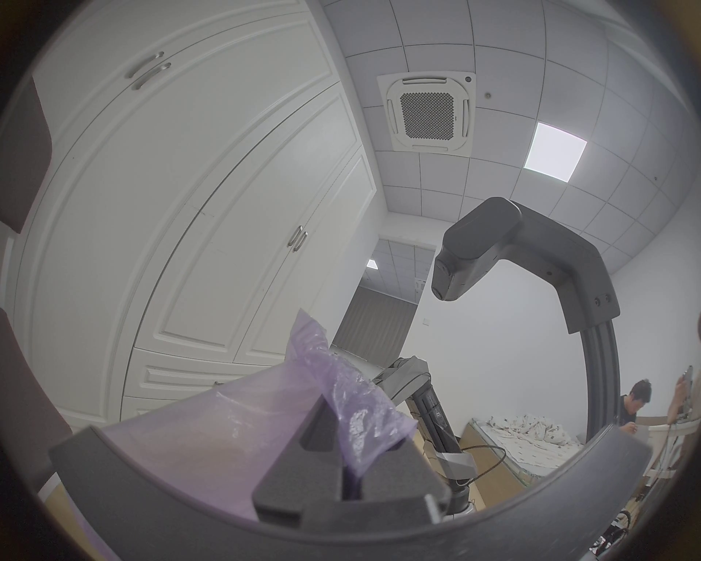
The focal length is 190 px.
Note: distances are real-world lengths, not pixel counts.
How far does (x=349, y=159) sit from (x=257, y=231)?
0.673 m

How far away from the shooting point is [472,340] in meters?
2.056

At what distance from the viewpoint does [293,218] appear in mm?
759

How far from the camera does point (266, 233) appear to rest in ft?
2.197

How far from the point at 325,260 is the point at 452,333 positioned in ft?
6.497

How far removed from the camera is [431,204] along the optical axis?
2.586 metres

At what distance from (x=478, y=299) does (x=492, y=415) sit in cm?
147.8

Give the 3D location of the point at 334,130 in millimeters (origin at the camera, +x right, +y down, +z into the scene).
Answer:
(-76, -733, 771)

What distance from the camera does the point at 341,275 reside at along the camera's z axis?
2414 mm

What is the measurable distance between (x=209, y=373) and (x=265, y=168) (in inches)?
30.74

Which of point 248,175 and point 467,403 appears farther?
point 467,403

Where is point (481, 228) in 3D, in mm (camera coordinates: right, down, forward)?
(105, -43, 131)

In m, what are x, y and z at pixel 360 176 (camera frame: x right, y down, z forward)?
(0.064, -0.656, 1.093)

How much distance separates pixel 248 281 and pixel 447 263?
69.2 cm

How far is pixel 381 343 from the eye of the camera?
5.081 metres

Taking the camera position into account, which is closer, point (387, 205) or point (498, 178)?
point (498, 178)

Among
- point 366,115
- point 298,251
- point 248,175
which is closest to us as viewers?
point 248,175

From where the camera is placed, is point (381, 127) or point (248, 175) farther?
point (381, 127)

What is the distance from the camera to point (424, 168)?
6.797 ft

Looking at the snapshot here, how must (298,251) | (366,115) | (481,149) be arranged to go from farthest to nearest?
(366,115) → (481,149) → (298,251)

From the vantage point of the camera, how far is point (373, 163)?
2275 millimetres

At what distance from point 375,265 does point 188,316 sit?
5317mm

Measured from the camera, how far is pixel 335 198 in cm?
96.4
